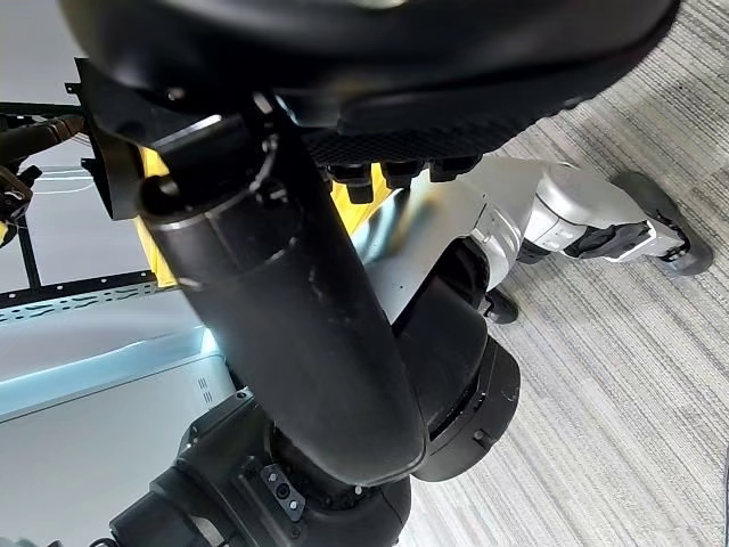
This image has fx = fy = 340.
**Question:** Roughly how far is the point at 607,351 from the point at 403,492 in the actual scene?
(A) 32.0 centimetres
(B) 125.8 centimetres
(C) 63.5 centimetres
(D) 249.3 centimetres
**Answer:** (C)

**Question:** Measure the straight-line distance from the point at 472,212 to the point at 237,127.
(A) 20.0 centimetres
(B) 31.3 centimetres
(C) 48.9 centimetres
**Answer:** (A)

**Question:** Estimate depth: the point at 237,127.
(A) 6.2 centimetres
(B) 2.9 centimetres
(C) 1.3 centimetres
**Answer:** (A)

**Question:** How far into the scene is the point at 349,268, counting from the camera?
(A) 12.7 centimetres
(B) 7.6 centimetres
**Answer:** (B)

**Question:** Camera-to-point at 245,204 range?
(A) 6.2 centimetres
(B) 9.0 centimetres
(C) 4.3 centimetres
**Answer:** (A)

**Question:** Find the distance between the point at 245,204 and the point at 514,329.
(A) 81.7 centimetres
(B) 174.9 centimetres
(C) 38.1 centimetres
(D) 374.6 centimetres
**Answer:** (A)

